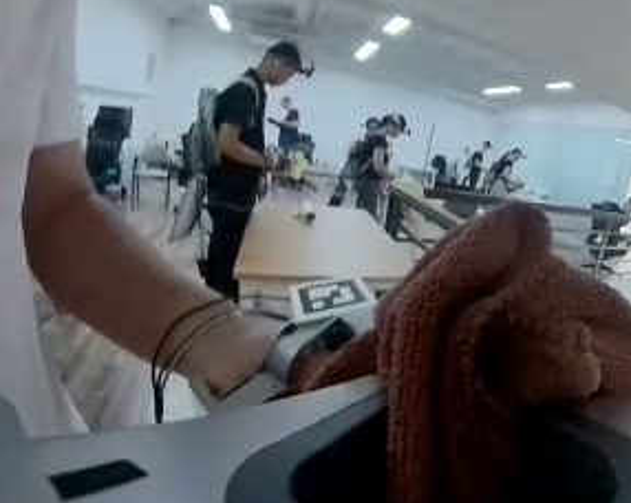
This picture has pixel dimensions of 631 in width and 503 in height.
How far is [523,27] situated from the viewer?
6.252 feet

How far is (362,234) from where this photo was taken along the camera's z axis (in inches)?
73.41

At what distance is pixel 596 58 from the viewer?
6.428 feet

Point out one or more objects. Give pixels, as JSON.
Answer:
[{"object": "cloth", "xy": [493, 318]}]

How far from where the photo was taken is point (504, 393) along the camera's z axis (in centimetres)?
7.6

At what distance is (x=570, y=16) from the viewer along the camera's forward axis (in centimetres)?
181.1

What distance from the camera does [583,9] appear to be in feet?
5.787

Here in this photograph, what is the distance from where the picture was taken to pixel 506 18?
1.888 meters
